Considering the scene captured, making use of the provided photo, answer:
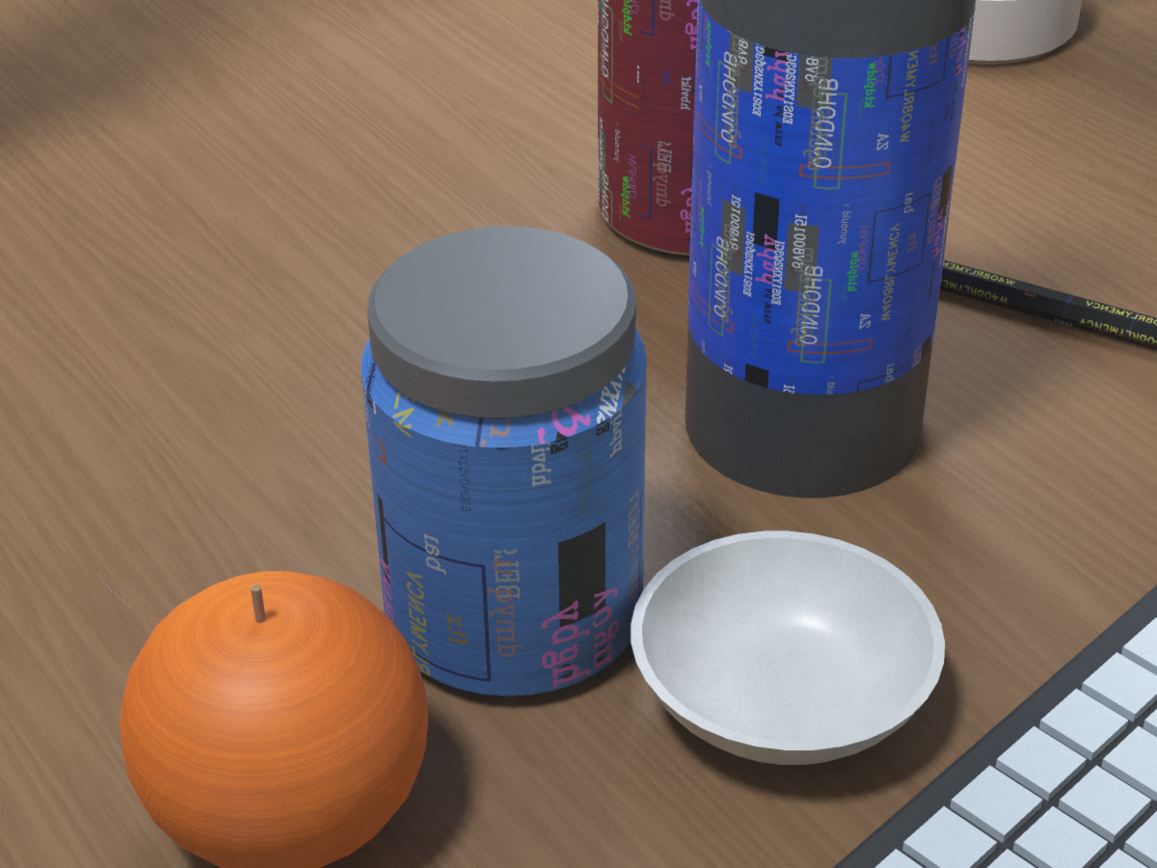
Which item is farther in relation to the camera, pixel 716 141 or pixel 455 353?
pixel 716 141

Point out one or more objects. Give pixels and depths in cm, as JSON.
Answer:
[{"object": "jar", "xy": [507, 456], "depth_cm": 48.3}]

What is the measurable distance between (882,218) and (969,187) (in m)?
0.215

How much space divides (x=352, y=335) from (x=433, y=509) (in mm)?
190

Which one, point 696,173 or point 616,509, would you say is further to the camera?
point 696,173

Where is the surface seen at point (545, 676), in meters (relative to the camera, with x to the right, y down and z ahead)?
(-0.009, 0.065, 0.532)

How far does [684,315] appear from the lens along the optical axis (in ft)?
2.249

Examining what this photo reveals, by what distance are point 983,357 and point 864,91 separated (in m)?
0.169

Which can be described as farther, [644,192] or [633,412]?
[644,192]

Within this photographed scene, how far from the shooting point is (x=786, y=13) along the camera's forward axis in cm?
51.1

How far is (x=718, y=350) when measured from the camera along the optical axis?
1.940 feet

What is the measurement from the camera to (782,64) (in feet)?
1.708

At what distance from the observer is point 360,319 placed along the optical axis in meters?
0.685

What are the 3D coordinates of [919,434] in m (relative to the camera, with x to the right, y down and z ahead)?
(0.108, 0.000, 0.623)

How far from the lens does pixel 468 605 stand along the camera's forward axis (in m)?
0.516

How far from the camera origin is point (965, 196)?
29.34 inches

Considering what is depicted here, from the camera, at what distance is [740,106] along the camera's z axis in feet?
1.760

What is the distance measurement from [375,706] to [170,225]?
12.67 inches
